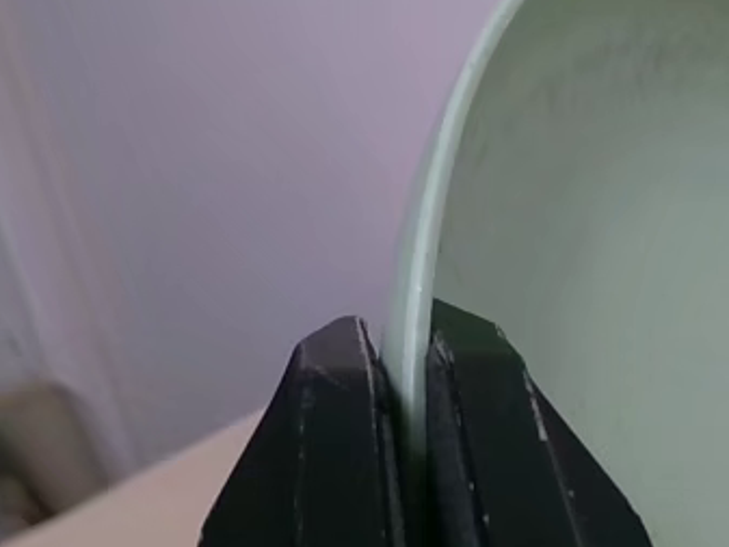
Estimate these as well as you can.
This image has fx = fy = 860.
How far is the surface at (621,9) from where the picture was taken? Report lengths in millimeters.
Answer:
The depth is 141 mm.
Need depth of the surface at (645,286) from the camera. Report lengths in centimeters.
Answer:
The camera is 14.2 cm from the surface at (645,286).
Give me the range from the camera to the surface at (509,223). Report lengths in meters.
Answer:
That's 0.124 m.
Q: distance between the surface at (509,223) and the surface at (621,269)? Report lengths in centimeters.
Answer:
I get 2.6 cm.
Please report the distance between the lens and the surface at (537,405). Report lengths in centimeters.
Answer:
The depth is 7.2 cm.
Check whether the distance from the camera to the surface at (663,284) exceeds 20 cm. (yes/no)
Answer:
No
